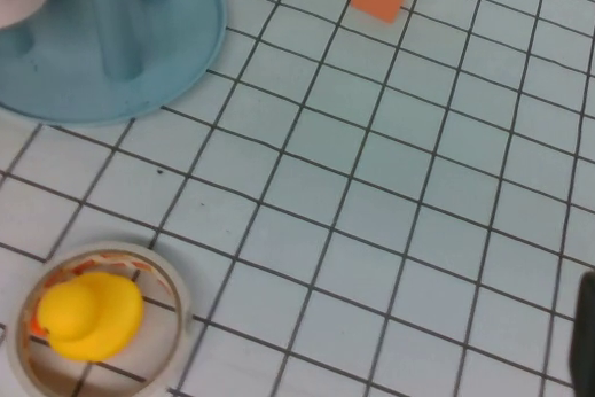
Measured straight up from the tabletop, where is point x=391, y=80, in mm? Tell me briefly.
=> It's 0 mm up.
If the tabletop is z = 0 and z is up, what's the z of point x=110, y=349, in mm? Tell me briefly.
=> Its height is 18 mm.
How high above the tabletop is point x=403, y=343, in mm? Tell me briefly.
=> It's 0 mm up.
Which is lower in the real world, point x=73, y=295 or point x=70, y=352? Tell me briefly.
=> Point x=70, y=352 is lower.
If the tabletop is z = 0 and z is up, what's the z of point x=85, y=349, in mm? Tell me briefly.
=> It's 20 mm up.
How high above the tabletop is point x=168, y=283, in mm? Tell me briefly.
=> Its height is 16 mm.
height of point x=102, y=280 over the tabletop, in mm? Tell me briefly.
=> It's 25 mm up.
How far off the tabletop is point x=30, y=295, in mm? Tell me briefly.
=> It's 16 mm up.
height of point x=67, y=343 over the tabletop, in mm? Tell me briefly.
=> Its height is 22 mm.
